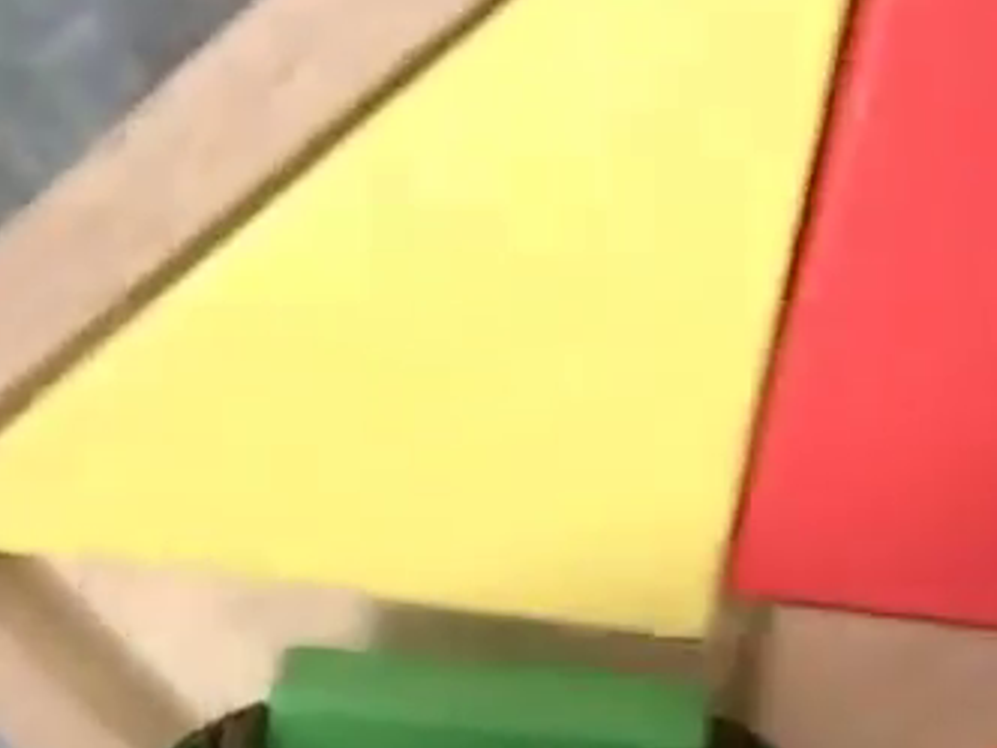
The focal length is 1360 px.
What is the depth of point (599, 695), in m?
0.12
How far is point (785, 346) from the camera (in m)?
0.11
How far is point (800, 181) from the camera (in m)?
0.10
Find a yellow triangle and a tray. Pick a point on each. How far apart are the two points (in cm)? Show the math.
Yellow triangle: pixel (436, 331), depth ≈ 11.0 cm
Tray: pixel (16, 361), depth ≈ 11.3 cm
Gap across the image ≈ 3.5 cm
Depth gap = 11.3 - 11.0 = 0.3 cm
Distance = √(gap across the image² + depth gap²) = √(3.5² + 0.3²) = 3.5 cm
